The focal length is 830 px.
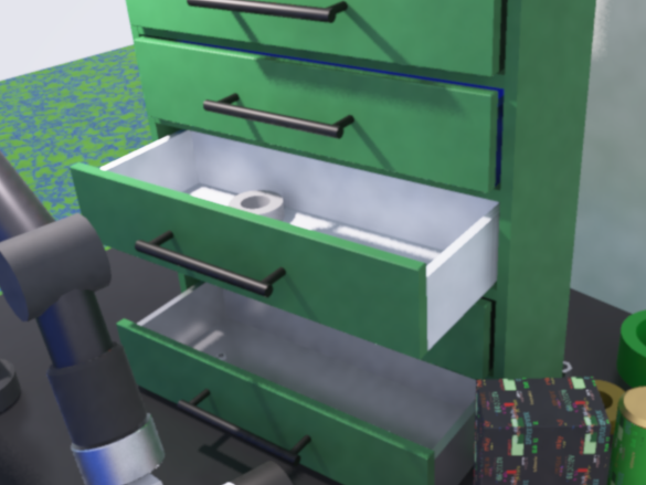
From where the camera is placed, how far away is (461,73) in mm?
649

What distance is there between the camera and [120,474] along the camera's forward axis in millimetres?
596

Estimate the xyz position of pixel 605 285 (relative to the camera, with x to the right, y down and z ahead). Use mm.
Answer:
(443, 68, 1288)

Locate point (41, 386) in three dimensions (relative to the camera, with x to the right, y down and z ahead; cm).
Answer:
(-33.6, 17.1, 98.4)

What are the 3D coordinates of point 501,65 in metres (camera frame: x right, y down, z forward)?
(0.137, -0.135, 0.635)

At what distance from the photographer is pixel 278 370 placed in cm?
95.3

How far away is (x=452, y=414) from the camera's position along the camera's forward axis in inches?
34.03

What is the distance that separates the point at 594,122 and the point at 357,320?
68.7 centimetres

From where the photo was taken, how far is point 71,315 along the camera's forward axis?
58.5cm

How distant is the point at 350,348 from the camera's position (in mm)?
940

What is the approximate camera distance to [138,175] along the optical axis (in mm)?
881

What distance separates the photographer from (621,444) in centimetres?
68.9

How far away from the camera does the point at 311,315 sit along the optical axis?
0.695 m
